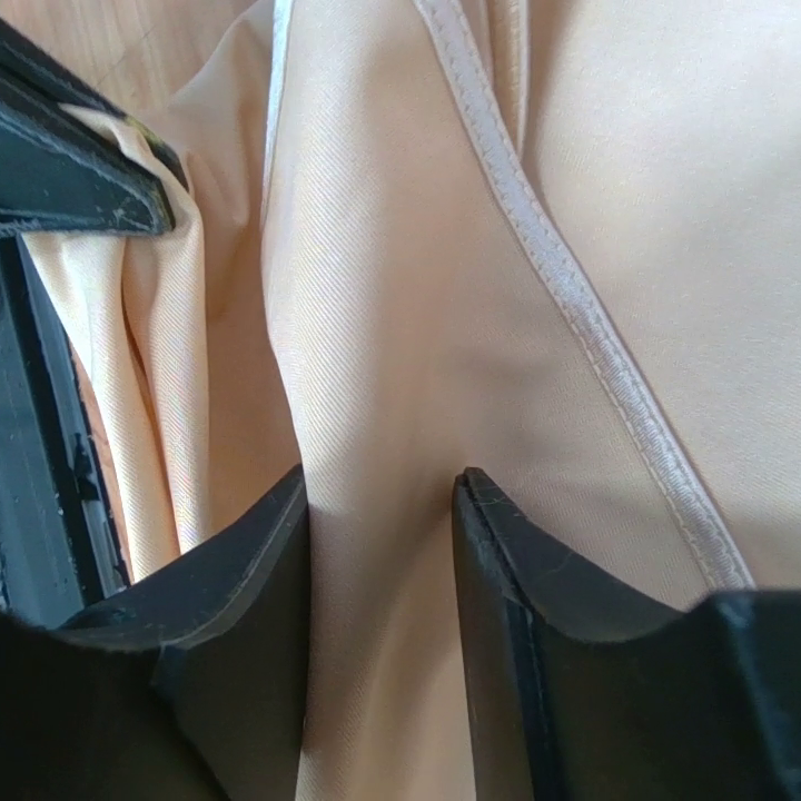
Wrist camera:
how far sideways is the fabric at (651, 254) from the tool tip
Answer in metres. 0.049 to the right
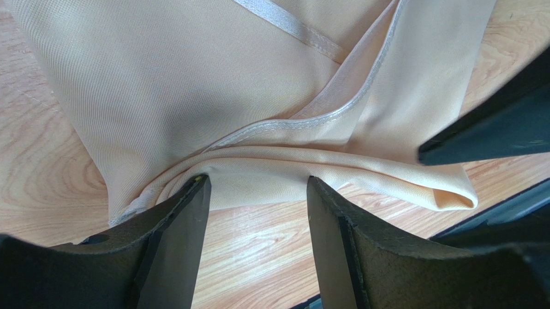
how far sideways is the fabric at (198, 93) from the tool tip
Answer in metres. 0.027 to the left
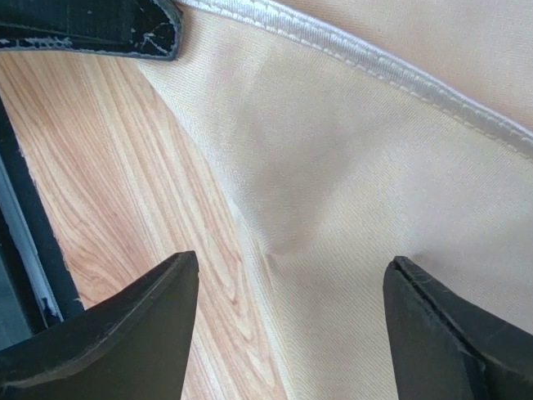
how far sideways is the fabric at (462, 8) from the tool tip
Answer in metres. 0.051 to the right
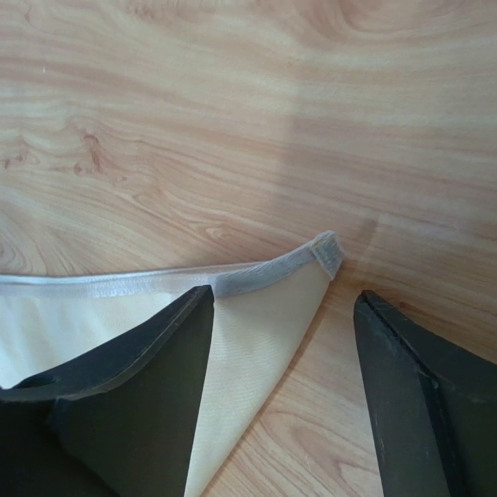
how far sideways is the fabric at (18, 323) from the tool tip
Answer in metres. 0.193 to the left
